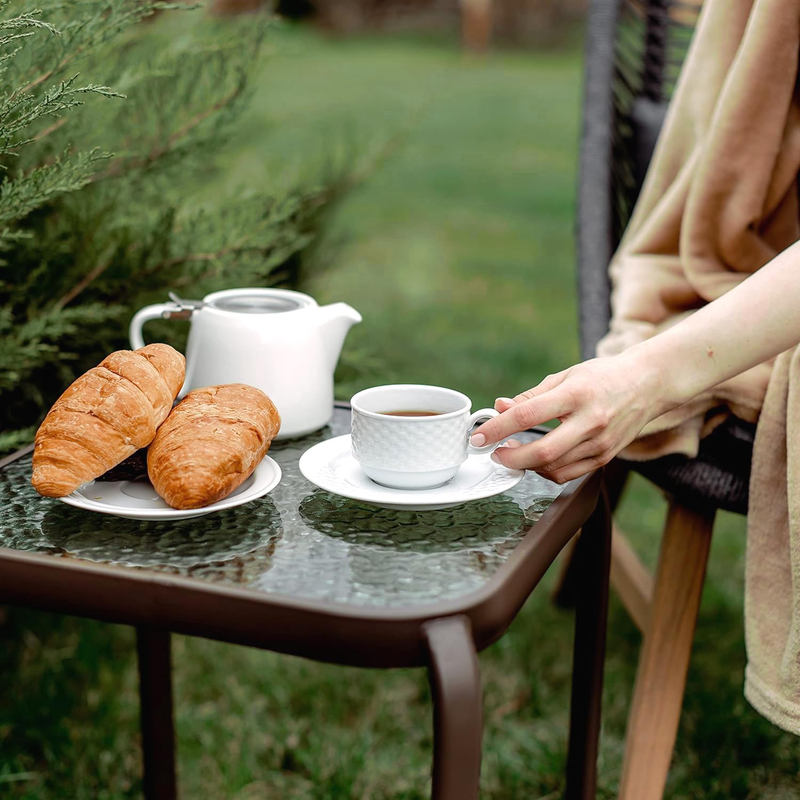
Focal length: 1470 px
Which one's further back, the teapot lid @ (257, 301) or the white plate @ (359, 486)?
the teapot lid
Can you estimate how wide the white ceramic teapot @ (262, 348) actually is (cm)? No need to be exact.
about 16 cm
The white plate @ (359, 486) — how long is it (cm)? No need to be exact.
about 16 cm
